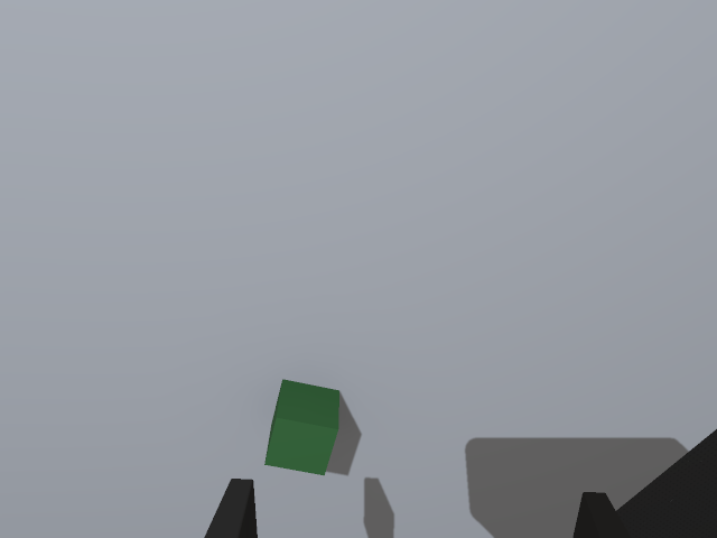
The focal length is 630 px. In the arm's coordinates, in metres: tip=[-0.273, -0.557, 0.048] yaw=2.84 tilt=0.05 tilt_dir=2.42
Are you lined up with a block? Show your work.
Block: pixel (304, 427)
Spot straight below the gripper: (392, 327)
Error right in the image ≈ -0.028 m
Error up in the image ≈ -0.024 m
Image right, in the arm's axes = (cos(yaw), sin(yaw)) = (cos(2.84), sin(2.84)) = (-0.955, 0.297)
Image up, in the arm's axes = (-sin(yaw), cos(yaw)) = (-0.297, -0.955)
Move = error right × image right + error up × image up = -0.028 × (-0.955, 0.297) + (-0.024) × (-0.297, -0.955) = (0.034, 0.015) m
Target = tip + move = (-0.273, -0.557) + (0.034, 0.015) = (-0.239, -0.542) m
Distance to move = √(0.034² + 0.015²) = 0.037 m
Lined up (within 0.02 m)? 0.037 ≥ 0.02, so no
